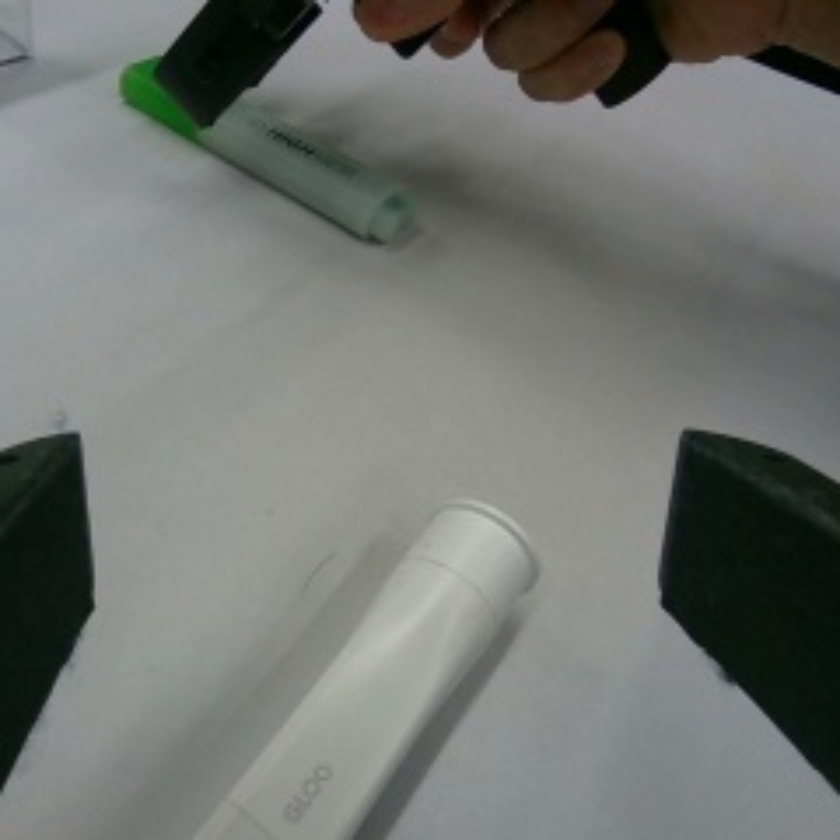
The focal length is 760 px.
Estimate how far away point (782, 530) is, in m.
0.079
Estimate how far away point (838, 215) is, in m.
0.343
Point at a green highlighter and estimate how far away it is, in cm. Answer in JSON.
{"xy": [351, 194], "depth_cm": 25.2}
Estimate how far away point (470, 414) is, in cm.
21.4
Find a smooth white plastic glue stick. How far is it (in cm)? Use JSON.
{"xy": [309, 785], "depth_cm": 12.2}
